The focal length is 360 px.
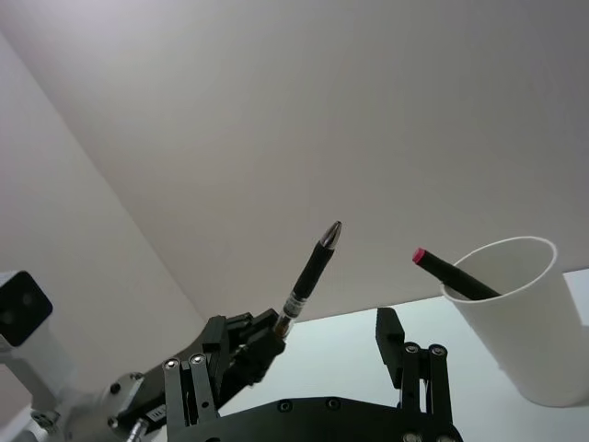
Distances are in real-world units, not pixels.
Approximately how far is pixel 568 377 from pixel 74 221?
83.7 cm

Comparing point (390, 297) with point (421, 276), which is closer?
point (421, 276)

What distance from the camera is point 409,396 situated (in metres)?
0.13

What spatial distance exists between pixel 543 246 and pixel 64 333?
762 millimetres

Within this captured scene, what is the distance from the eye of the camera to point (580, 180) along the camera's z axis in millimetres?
369

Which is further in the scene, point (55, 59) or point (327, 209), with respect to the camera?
point (55, 59)

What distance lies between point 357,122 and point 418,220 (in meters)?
0.15

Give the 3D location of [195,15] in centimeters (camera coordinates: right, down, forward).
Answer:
(-14.1, -30.0, 52.3)

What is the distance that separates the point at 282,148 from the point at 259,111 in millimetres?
64

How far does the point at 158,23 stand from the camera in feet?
1.85

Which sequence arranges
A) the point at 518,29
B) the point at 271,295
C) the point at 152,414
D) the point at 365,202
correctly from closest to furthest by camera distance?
the point at 152,414 < the point at 518,29 < the point at 365,202 < the point at 271,295

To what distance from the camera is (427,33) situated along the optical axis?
382 millimetres

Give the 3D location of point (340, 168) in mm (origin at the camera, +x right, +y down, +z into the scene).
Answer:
(68, -75, 515)

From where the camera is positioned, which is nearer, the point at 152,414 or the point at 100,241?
the point at 152,414

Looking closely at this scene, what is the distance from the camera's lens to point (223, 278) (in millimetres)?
796

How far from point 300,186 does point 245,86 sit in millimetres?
170

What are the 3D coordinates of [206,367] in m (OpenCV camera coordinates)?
(-0.034, 0.058, 0.142)

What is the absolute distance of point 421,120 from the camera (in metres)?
0.43

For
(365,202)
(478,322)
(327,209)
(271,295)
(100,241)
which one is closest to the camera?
(478,322)

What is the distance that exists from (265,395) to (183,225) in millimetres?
397

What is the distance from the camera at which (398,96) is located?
0.43 meters

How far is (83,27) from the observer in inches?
25.97

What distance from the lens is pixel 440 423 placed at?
0.344 feet
